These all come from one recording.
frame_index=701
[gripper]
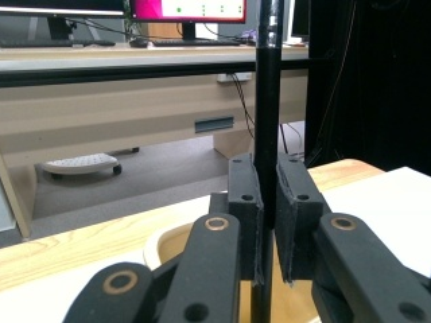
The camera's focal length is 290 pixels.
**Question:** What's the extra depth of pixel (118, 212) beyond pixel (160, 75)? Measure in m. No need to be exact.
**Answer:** About 0.5 m.

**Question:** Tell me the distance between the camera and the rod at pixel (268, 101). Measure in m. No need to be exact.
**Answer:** About 0.1 m.

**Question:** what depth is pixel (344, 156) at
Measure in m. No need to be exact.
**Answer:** About 1.4 m.

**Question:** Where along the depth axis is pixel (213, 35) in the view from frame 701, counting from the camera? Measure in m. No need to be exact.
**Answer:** About 1.7 m.

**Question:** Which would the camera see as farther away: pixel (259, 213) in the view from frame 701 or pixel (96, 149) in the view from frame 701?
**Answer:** Pixel (96, 149) in the view from frame 701.

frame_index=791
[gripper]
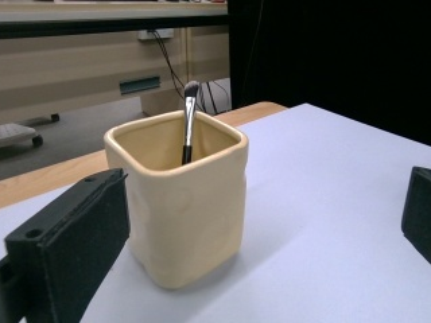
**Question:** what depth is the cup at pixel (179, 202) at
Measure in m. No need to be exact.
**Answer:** About 0.2 m.

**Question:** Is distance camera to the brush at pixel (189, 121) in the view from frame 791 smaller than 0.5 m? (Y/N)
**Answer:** Y.

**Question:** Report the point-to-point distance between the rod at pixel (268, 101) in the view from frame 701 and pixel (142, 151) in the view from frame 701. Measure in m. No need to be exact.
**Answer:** About 2.1 m.

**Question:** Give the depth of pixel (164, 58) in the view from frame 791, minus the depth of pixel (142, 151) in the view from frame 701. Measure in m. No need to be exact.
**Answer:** -0.7 m.

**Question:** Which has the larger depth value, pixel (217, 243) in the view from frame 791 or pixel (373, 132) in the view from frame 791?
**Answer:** Pixel (373, 132) in the view from frame 791.

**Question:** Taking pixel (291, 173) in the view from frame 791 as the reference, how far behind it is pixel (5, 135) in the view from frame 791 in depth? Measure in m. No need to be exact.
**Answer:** About 1.2 m.

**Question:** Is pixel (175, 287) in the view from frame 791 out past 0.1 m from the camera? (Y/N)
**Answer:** Y.

